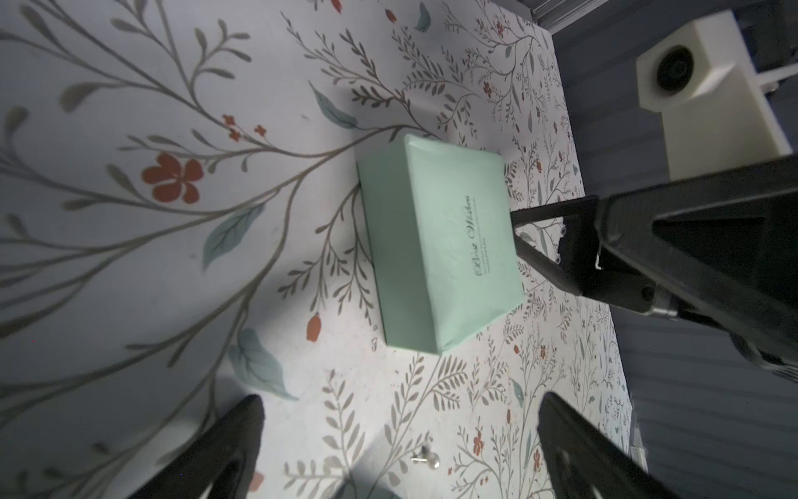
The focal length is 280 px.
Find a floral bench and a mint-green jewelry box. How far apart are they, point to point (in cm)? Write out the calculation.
Floral bench: pixel (129, 259), depth ≈ 8.0 cm
Mint-green jewelry box: pixel (440, 250), depth ≈ 12.4 cm
Offset across the image ≈ 9.6 cm
Depth offset = 12.4 − 8.0 = 4.4 cm
Distance = √(offset across the image² + depth offset²) = √(9.6² + 4.4²) = 10.6 cm
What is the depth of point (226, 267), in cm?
9.7
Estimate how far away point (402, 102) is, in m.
0.174
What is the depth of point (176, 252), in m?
0.088
